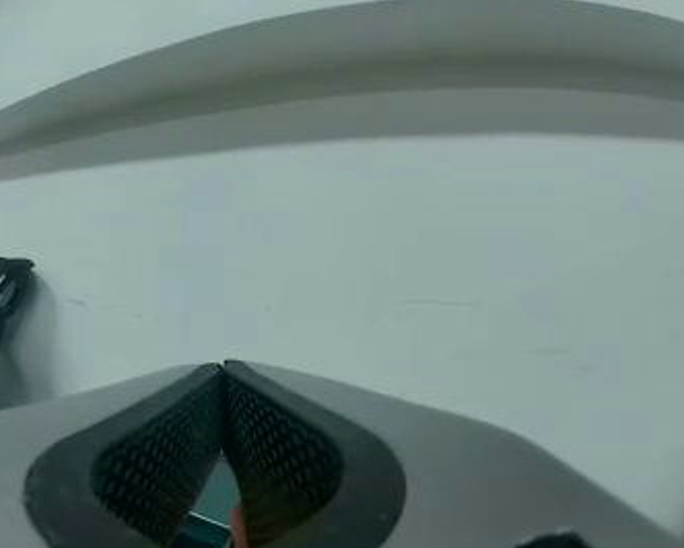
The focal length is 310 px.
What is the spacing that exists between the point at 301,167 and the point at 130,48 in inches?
16.41

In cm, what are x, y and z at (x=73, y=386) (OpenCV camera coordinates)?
(-56.6, 29.1, 52.3)

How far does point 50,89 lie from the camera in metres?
0.41

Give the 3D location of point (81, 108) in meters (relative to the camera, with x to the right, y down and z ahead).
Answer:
(-0.622, -0.403, 0.508)

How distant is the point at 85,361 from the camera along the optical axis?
526mm

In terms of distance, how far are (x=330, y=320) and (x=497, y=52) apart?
0.56 meters

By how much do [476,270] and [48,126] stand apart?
3.632ft

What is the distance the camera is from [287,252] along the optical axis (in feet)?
1.73

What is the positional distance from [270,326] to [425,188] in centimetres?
34.0

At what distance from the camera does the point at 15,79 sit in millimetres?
420

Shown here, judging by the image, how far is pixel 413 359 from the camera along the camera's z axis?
0.51 metres

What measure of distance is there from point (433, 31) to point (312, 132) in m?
0.28

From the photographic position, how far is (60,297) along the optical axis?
53.9 cm

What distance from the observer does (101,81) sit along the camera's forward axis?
0.44 meters

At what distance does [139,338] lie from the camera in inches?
20.68

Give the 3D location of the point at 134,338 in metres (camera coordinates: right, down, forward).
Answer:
(-0.392, 0.147, 0.525)

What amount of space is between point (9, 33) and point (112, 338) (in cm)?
119.3

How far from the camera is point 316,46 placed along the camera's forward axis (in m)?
0.46
